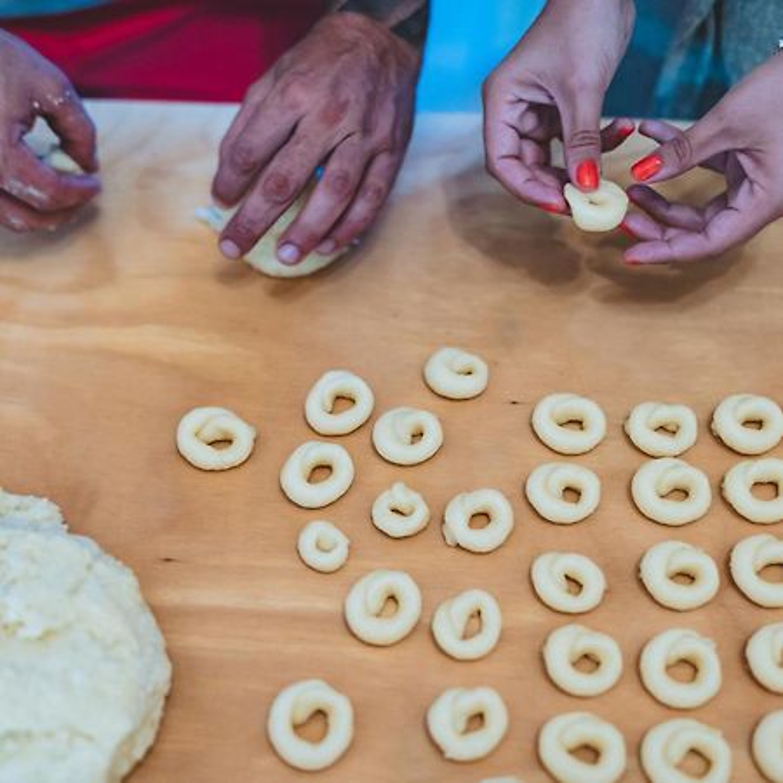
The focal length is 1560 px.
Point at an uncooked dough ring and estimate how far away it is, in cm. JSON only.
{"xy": [300, 714], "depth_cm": 79.5}
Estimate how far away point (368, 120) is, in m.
0.960
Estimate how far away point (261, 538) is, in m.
0.865
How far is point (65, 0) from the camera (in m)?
1.094
